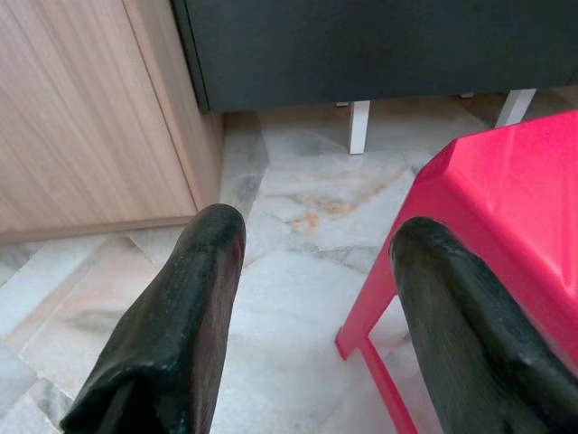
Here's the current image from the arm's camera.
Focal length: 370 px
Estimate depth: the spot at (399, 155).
0.987 m
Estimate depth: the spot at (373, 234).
0.814 m
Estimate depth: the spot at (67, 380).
0.632 m
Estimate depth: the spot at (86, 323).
0.702 m
